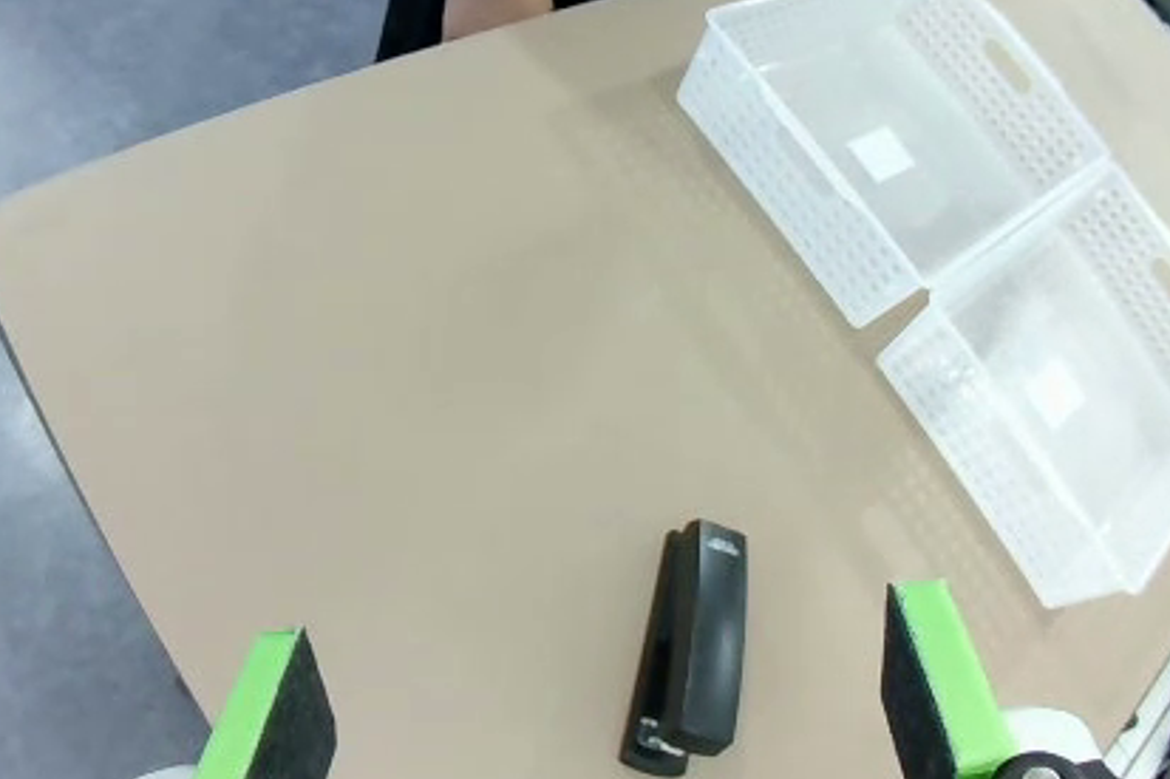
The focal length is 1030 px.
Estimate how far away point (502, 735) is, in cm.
43.9
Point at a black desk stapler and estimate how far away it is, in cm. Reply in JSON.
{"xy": [689, 672], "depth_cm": 42.5}
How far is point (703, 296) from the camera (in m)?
0.59
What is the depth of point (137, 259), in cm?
49.1
